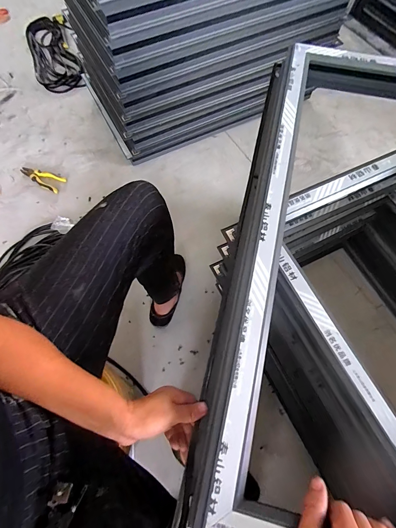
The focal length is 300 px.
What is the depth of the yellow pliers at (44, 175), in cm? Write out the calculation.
Edges: (20, 170), (58, 189)
True size across the view ≈ 17.0 cm
Apparent size = √((58 - 20)² + (189 - 170)²) = 42 px
Depth = focal length × true size / apparent size = 300 × 17.0 / 42 = 121.4 cm
